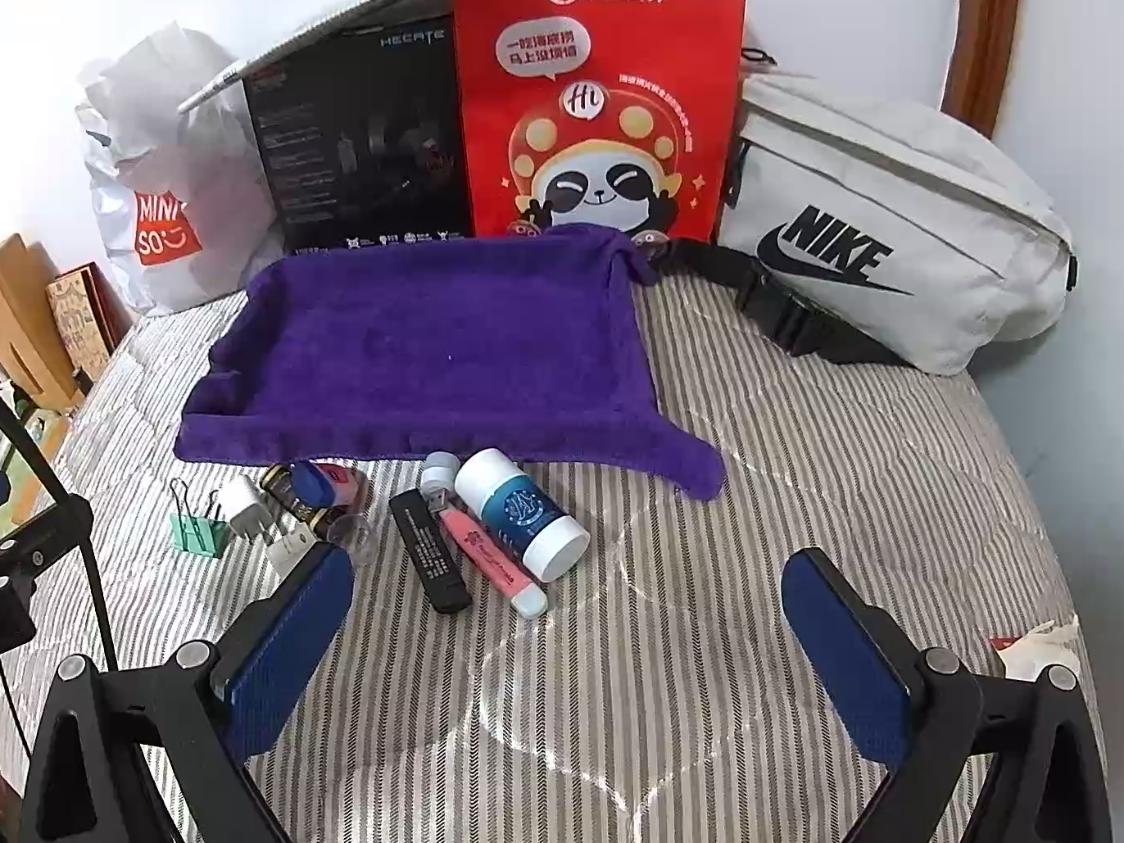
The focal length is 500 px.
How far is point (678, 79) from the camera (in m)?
0.34
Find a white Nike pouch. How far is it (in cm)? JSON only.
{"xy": [887, 215], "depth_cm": 31.6}
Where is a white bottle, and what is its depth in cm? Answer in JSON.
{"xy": [505, 499], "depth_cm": 25.7}
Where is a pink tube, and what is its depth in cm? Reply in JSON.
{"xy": [509, 581], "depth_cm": 24.9}
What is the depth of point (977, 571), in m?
0.24
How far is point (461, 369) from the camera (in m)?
0.36
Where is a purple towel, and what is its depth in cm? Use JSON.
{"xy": [464, 347], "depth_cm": 37.6}
